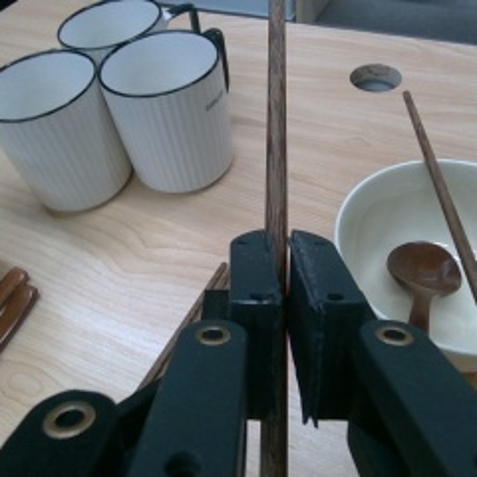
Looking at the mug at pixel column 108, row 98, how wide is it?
8.1 centimetres
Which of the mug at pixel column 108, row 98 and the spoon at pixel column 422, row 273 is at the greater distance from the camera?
the mug
